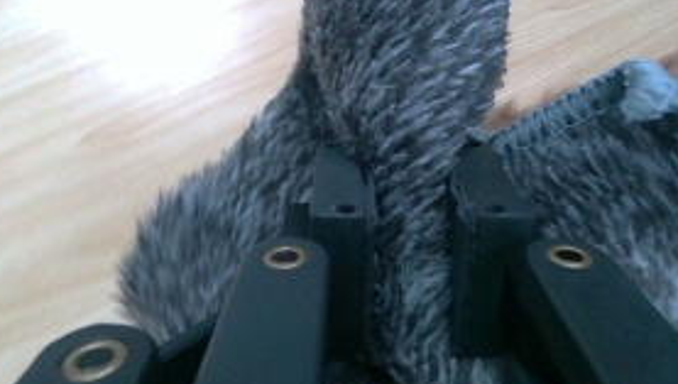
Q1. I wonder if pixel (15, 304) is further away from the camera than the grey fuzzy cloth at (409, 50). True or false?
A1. True.

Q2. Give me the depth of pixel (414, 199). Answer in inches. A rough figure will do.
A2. Roughly 4 in.

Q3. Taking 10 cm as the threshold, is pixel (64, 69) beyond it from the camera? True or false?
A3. True.

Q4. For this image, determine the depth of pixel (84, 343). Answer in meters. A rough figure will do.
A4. Roughly 0.06 m.

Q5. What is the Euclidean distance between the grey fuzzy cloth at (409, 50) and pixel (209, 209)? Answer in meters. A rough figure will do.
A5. Roughly 0.06 m.

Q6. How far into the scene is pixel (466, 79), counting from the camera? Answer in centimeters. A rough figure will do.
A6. Roughly 10 cm.

